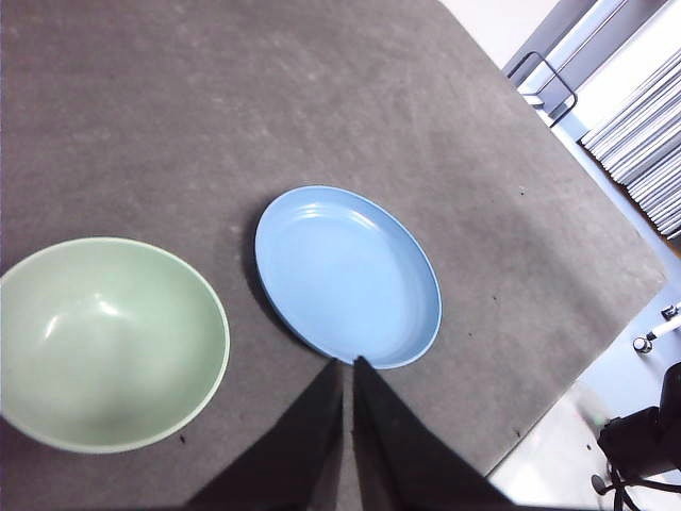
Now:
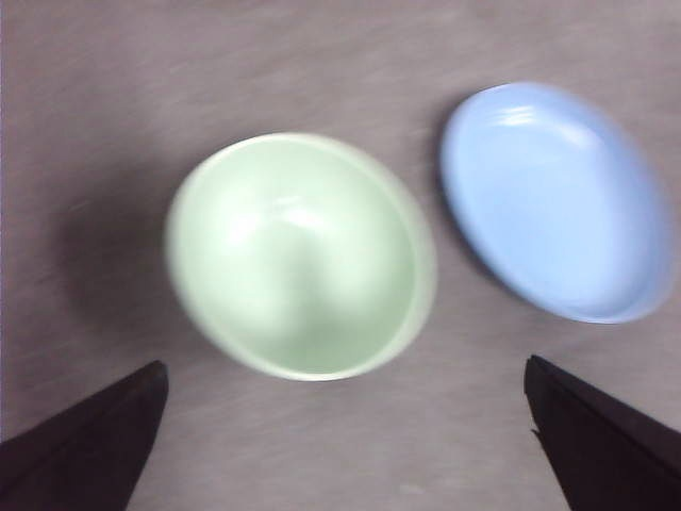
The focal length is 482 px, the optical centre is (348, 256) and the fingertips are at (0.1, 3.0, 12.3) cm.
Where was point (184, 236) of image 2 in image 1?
out of view
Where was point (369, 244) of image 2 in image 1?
[183, 327]
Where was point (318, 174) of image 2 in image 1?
[130, 270]
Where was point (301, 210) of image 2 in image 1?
[114, 304]
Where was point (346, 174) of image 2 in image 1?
[158, 269]
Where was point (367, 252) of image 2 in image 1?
[181, 335]
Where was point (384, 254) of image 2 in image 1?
[197, 334]
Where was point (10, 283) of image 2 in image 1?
out of view
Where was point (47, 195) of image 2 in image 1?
out of view
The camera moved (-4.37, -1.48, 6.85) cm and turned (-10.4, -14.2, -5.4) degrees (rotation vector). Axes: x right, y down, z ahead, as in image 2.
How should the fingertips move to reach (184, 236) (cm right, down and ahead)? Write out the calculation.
Match in image 1: out of view, so can't triangulate
Depth by eye: about 24.4 cm
Right of the camera = (x - centre x) * depth / focal length = (184 - 348) * 24.4 / 482 = -8.3 cm
Down from the camera = (y - centre y) * depth / focal length = (236 - 256) * 24.4 / 482 = -1.0 cm
Offset = (right, down, depth) - fingertips = (-8.3, -1.0, 24.4) - (0.1, 3.0, 12.3) = (-8.4, -4.0, 12.1) cm
Is that point where the fingertips would close? no
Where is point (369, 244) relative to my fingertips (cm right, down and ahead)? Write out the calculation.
Match in image 1: (183, 327)
Lens distortion: small
With the camera's turn undone = (183, 327) rotated by (10.4, 14.2, 5.4) degrees = (308, 228)
Shift in x = 308 - 369 = -61 px
Pixels from centre = 308 - 348 = -40 px
Depth = (focal length * move right - pixels from centre * move ahead) / shift = (482 * (-4.37) - (-40) * 6.85) / (-61) = (-2106.34 - (-274)) / (-61) = -1832.34 / (-61) = 30.0 cm
Right of the camera = (x - centre x) * depth / focal length = (369 - 348) * 30.0 / 482 = 1.3 cm
Down from the camera = (y - centre y) * depth / focal length = (244 - 256) * 30.0 / 482 = -0.7 cm
Offset = (right, down, depth) - fingertips = (1.3, -0.7, 30.0) - (0.1, 3.0, 12.3) = (1.2, -3.7, 17.7) cm
Is that point where the fingertips would close? no
